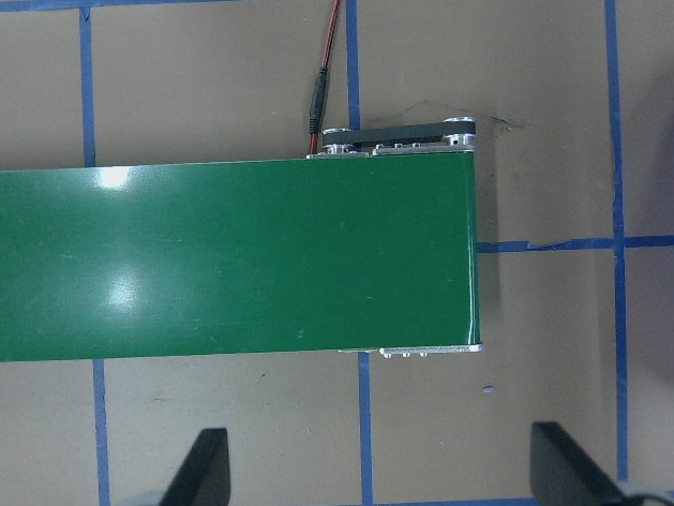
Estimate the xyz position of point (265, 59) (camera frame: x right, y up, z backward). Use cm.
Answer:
(-6.5, 17.4, -44.5)

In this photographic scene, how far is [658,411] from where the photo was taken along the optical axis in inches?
17.89

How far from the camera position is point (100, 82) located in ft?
1.464

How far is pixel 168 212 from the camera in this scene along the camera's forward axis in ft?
1.257

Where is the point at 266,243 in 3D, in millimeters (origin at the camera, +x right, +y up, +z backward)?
(-55, 7, -383)

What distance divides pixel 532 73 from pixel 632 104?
96 millimetres

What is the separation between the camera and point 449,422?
456 mm

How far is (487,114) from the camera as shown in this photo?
0.445m

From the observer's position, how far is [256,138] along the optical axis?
0.447 meters

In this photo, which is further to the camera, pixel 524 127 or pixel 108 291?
pixel 524 127

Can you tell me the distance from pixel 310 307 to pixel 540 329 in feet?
0.723

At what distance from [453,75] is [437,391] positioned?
0.288m

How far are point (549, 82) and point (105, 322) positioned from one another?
42.9 cm

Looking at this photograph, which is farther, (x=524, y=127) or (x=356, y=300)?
(x=524, y=127)

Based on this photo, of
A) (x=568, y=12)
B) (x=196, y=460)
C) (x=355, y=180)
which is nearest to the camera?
(x=196, y=460)

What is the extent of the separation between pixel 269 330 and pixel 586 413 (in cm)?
30.5

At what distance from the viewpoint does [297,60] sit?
44.4cm

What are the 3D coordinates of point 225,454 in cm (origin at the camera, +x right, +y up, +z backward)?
(-3.2, -5.8, -14.3)

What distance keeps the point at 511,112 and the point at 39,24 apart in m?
0.433

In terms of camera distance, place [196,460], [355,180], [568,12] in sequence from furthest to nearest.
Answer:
[568,12]
[355,180]
[196,460]

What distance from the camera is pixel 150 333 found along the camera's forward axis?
38.4 centimetres

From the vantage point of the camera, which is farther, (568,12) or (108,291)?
(568,12)

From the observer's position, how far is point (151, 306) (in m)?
0.384
